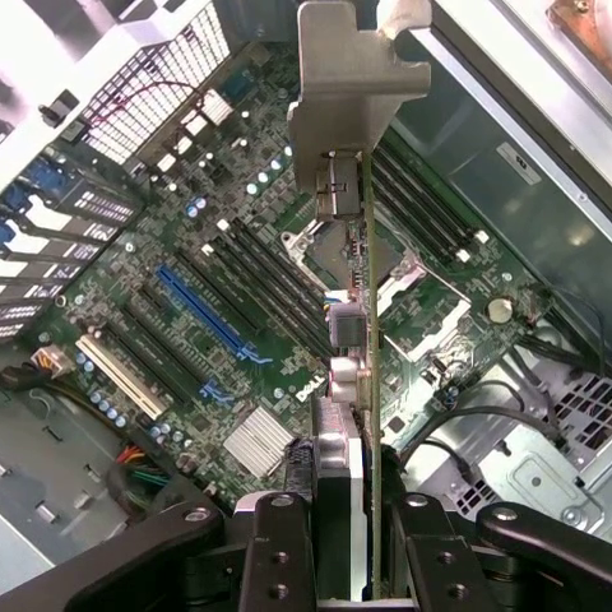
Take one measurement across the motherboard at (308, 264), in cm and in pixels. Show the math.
Real span: about 30.8 cm
Edges: (142, 434), (416, 156)
Apparent span = sqrt((416 - 142)^2 + (434 - 156)^2) = 390 px
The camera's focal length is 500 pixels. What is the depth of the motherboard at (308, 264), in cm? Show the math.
Distance from the camera = focal length * real span / apparent span = 500 * 30.8 / 390 = 39.5 cm
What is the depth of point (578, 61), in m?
0.410
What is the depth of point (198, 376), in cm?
39.9
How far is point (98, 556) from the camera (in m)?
0.090
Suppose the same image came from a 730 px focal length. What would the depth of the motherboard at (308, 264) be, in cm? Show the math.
Distance from the camera = focal length * real span / apparent span = 730 * 30.8 / 390 = 57.7 cm
